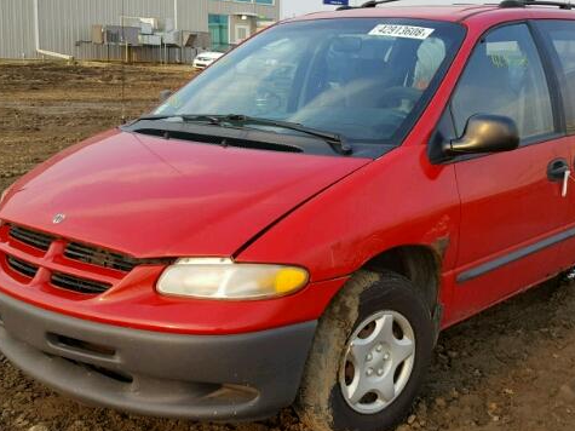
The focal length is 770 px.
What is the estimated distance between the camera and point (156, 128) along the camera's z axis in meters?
3.79

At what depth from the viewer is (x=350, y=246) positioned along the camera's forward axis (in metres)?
2.87

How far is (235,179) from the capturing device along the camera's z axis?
3.00 metres

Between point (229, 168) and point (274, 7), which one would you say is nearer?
point (229, 168)

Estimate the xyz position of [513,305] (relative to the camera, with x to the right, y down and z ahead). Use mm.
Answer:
(1434, 572, 4864)

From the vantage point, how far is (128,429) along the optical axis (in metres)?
3.20

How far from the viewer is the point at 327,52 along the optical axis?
13.3 feet

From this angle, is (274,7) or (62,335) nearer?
(62,335)

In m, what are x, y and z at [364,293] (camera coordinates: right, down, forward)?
(0.29, 0.30, 2.93)

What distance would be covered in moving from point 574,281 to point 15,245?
3.84m

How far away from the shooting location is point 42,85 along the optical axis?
777 inches

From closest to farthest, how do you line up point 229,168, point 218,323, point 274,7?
point 218,323, point 229,168, point 274,7

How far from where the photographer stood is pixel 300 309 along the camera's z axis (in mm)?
2730

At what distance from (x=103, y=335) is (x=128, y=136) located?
54.0 inches

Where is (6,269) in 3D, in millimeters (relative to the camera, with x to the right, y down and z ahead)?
(-1114, 213, 3115)

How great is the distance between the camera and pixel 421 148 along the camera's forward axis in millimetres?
3282

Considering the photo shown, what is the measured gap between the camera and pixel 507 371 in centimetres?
386

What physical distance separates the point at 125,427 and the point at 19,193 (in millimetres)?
1094

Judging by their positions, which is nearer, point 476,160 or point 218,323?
point 218,323

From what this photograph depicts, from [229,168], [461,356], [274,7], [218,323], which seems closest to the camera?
[218,323]

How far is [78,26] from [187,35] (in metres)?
5.74

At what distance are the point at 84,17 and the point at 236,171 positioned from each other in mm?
35479

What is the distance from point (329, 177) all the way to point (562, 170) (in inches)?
67.4
